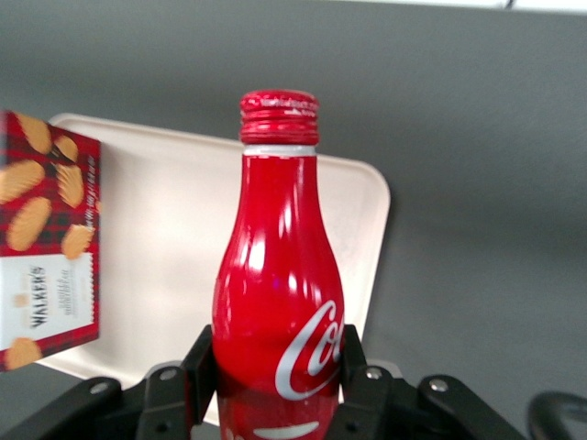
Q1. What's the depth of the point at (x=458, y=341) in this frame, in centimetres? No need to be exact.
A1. Roughly 31 centimetres.

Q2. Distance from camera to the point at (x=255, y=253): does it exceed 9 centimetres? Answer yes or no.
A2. Yes.

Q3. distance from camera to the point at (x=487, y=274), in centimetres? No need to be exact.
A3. Roughly 31 centimetres.

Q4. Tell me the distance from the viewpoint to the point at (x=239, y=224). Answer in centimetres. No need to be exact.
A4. Roughly 12 centimetres.

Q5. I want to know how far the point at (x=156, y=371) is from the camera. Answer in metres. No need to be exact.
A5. Roughly 0.11 metres.

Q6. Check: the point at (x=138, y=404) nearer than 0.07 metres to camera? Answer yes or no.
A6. No.

